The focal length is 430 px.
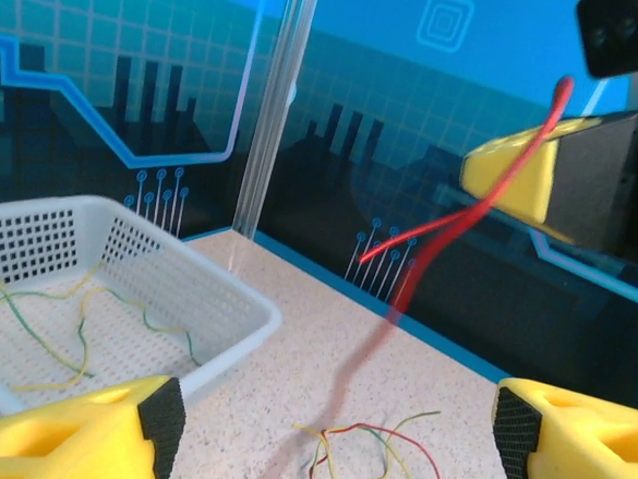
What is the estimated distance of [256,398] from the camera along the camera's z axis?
19.48 inches

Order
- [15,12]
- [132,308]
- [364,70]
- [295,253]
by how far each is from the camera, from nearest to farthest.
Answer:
[15,12]
[132,308]
[364,70]
[295,253]

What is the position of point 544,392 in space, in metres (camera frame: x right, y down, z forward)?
(0.043, 0.029, 0.079)

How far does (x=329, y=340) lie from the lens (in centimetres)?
63.7

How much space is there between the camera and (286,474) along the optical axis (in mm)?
418

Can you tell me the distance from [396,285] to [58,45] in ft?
2.015

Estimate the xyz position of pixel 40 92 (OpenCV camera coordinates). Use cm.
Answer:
(-31.9, -16.9, 49.2)

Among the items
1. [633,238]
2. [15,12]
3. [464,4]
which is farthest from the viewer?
[464,4]

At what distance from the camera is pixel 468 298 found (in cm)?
72.2

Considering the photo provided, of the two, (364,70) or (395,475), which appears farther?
(364,70)

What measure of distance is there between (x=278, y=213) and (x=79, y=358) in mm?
501

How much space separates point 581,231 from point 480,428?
0.465m

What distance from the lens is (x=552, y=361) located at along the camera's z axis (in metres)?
0.671

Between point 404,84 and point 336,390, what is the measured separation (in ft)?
1.618

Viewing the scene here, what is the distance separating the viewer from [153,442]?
84mm

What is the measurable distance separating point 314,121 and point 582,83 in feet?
1.435

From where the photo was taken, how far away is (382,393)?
566 mm

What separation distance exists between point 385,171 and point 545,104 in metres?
0.269

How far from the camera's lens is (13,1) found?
0.436 m

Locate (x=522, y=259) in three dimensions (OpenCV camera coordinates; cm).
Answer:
(32.5, 3.1, 66.5)

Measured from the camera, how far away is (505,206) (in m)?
0.186

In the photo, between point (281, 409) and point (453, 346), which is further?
point (453, 346)

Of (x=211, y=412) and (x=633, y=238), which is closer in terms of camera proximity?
(x=633, y=238)
